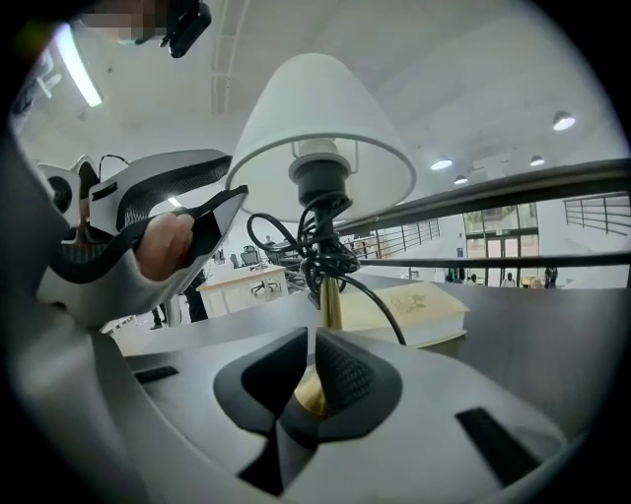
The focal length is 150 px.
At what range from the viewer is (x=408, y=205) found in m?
0.467

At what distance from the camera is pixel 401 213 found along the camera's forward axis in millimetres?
492

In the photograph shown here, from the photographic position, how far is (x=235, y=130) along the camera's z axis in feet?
5.716

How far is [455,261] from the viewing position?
39.8cm

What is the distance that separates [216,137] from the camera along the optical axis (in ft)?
5.350

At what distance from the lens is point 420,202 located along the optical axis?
1.401 ft
